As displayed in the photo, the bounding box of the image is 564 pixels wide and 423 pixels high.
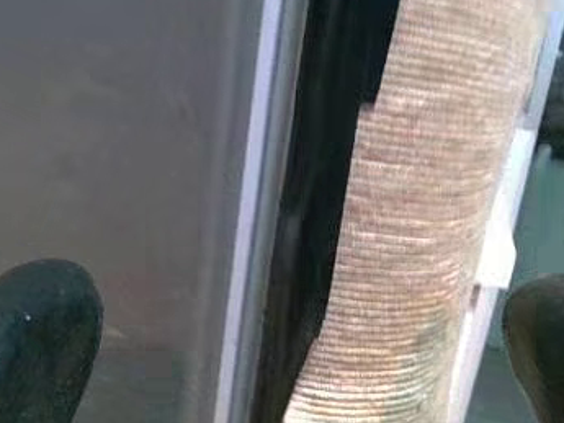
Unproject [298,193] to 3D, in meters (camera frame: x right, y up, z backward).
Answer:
(0.003, 0.003, -0.110)

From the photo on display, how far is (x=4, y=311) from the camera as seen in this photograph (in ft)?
0.246

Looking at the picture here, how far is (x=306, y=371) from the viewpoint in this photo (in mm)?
120

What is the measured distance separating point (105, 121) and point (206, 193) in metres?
0.028

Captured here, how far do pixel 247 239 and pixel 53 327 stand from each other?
0.044m

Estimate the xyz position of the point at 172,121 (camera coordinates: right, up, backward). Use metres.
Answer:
(-0.021, 0.017, -0.125)

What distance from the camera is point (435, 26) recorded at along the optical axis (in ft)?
0.350

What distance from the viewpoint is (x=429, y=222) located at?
0.118 metres

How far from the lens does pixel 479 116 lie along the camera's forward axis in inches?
4.56

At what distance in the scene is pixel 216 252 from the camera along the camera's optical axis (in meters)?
0.123

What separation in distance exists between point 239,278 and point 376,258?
25 millimetres

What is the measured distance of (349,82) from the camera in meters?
0.104

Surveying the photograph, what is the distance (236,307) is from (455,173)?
0.045 metres

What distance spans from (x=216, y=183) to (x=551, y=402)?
64mm

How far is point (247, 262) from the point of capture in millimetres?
118

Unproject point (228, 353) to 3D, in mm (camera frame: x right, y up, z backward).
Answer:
(-10, -27, -124)

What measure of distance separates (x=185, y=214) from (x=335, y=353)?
1.51 inches

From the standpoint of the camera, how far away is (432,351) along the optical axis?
0.427ft
